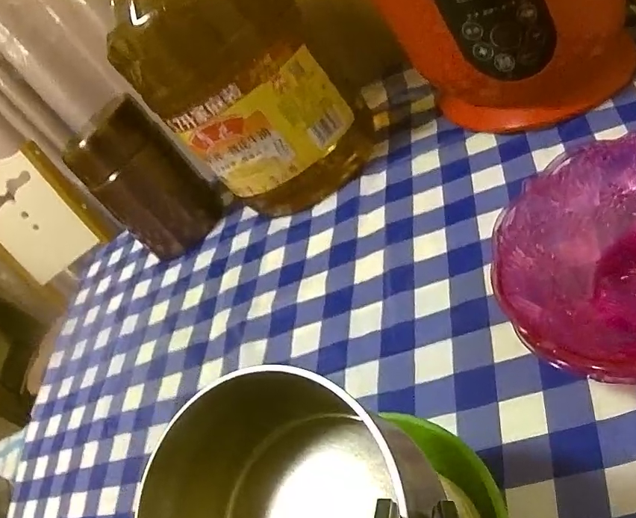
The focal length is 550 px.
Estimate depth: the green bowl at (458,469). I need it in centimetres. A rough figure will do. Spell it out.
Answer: Twenty-one centimetres.
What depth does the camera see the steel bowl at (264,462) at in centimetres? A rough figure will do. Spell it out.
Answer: Nineteen centimetres.
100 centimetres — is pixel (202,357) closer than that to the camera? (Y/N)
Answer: Y.
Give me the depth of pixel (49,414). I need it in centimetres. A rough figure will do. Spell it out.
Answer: Sixty-four centimetres.
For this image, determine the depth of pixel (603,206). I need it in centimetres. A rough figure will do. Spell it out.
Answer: Thirty-three centimetres.
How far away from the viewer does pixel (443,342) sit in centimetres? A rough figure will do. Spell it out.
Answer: Thirty-six centimetres.
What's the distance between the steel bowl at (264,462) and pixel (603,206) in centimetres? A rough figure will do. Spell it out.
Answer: Twenty-seven centimetres.
